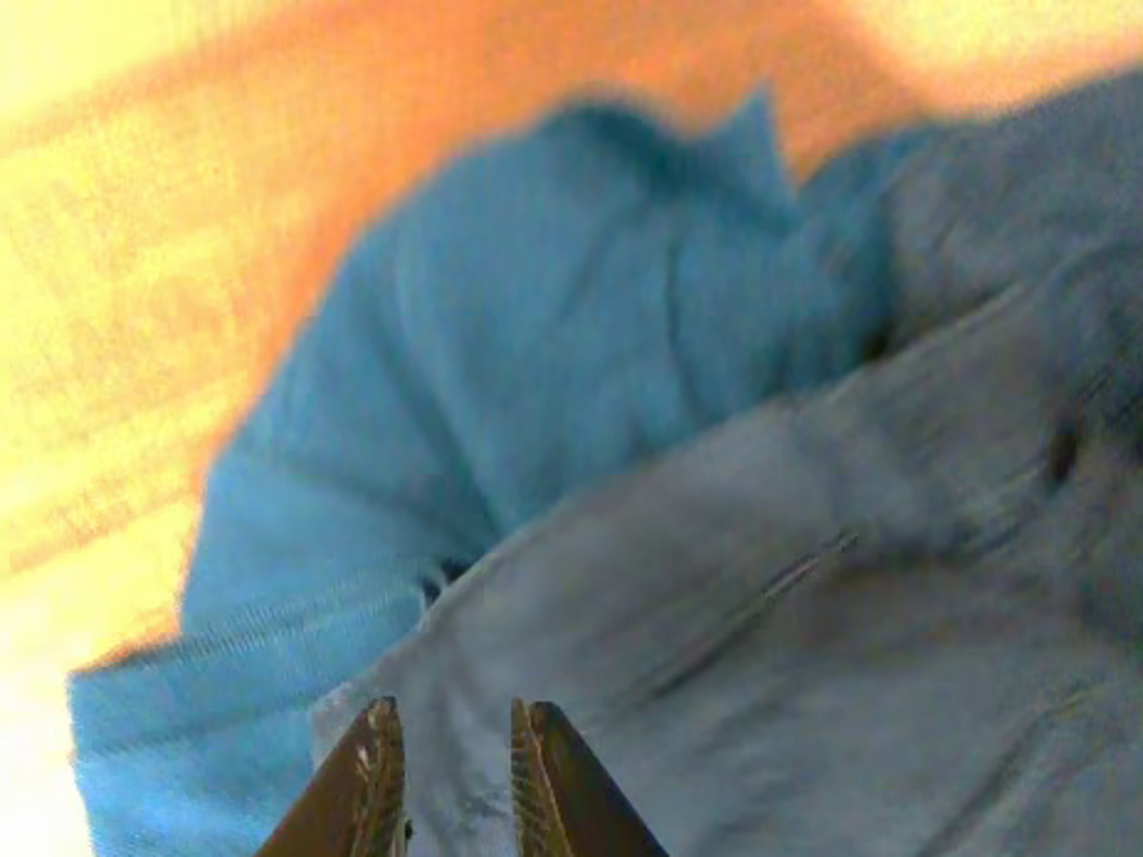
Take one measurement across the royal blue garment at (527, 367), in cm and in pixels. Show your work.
Actual span ≈ 24.0 cm
Endpoints: (77, 735), (781, 161)
Apparent span = √((781 − 77)² + (735 − 161)²) = 908 px
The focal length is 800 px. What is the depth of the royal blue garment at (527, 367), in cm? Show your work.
Distance from the camera = focal length × actual span ÷ apparent span = 800 × 24.0 ÷ 908 = 21.1 cm
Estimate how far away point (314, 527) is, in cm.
20.0
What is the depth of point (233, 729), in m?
0.18
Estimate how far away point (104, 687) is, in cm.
18.0
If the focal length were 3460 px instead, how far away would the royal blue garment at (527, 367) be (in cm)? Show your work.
Distance from the camera = focal length × actual span ÷ apparent span = 3460 × 24.0 ÷ 908 = 91.5 cm
